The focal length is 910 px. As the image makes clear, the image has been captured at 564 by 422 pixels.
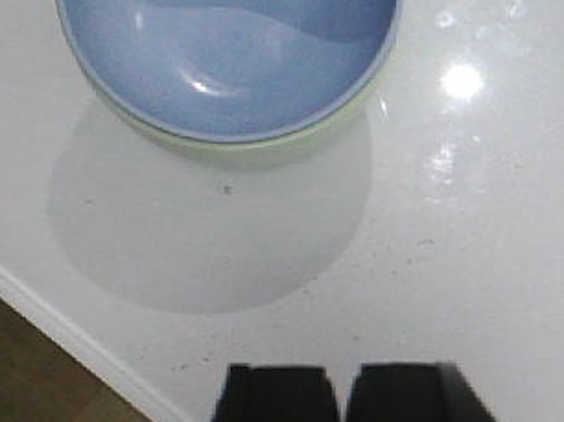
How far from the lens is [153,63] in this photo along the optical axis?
397mm

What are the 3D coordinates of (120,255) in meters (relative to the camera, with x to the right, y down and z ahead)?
(-0.069, 0.019, 0.392)

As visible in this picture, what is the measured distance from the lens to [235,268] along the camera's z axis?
387 millimetres

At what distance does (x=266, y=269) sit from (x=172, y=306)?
4.2cm

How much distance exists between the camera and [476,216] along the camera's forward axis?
391mm

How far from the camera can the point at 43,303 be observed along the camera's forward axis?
1.268 feet

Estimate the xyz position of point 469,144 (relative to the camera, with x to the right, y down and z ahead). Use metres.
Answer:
(0.084, -0.030, 0.405)

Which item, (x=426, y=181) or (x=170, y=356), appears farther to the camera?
(x=426, y=181)

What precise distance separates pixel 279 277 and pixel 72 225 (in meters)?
0.093

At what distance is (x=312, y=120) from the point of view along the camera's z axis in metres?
0.343

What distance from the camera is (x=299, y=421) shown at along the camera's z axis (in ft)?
0.339

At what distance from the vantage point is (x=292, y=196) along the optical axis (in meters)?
0.400

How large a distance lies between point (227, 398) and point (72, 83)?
0.341 meters

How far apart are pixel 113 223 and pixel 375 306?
119 millimetres

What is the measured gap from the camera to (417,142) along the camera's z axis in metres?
0.407

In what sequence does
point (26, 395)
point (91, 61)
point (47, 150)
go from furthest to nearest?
point (26, 395), point (47, 150), point (91, 61)

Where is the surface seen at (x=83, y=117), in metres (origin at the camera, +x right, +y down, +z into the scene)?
(-0.091, -0.043, 0.421)

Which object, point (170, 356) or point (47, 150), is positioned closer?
point (170, 356)

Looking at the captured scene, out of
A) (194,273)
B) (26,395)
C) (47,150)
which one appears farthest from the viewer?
(26,395)

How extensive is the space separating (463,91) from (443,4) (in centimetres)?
5.0

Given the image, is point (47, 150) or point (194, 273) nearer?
point (194, 273)

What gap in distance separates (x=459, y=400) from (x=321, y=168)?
0.988 ft

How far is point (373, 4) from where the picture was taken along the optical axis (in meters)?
0.377
